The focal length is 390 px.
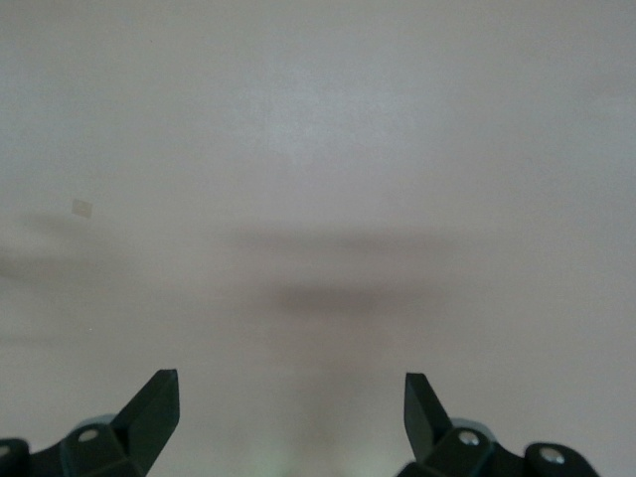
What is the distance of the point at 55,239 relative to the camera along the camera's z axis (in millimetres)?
578

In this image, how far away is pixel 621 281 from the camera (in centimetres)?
56.9

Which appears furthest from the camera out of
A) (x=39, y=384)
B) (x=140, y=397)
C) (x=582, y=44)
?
(x=39, y=384)

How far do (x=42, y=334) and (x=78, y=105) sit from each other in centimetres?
36.0

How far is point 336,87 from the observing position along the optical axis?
1.748 feet

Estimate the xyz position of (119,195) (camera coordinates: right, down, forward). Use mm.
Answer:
(-297, -66, 565)

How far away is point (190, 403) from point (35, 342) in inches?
10.41

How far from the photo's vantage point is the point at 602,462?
61.8 centimetres

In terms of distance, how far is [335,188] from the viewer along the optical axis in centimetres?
55.6

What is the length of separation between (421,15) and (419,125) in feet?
0.474

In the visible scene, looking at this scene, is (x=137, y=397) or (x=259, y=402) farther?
(x=259, y=402)

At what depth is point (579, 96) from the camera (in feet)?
1.728

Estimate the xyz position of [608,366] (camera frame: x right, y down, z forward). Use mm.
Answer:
(447, 196, 591)

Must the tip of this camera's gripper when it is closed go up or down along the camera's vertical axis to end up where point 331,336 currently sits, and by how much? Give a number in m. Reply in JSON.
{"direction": "down", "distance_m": 0.089}

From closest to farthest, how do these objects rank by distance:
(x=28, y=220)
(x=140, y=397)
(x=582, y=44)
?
(x=140, y=397)
(x=582, y=44)
(x=28, y=220)

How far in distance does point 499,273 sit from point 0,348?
2.588ft

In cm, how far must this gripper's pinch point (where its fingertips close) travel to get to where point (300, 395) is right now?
48.6

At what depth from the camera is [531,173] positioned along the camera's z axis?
54.6cm

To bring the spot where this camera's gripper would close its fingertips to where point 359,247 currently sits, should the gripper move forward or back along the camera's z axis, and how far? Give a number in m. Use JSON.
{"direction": "forward", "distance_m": 0.406}

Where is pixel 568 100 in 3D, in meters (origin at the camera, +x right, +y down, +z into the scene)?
(0.344, -0.193, 0.528)

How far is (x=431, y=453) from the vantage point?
0.104 m

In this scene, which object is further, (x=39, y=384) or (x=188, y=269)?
(x=39, y=384)

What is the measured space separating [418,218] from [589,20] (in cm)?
34.4

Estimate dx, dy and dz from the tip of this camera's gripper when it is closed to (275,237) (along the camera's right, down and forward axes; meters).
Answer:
(-0.055, -0.064, 0.406)

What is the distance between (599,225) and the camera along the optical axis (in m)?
0.556

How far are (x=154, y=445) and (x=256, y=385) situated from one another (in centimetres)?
51.0
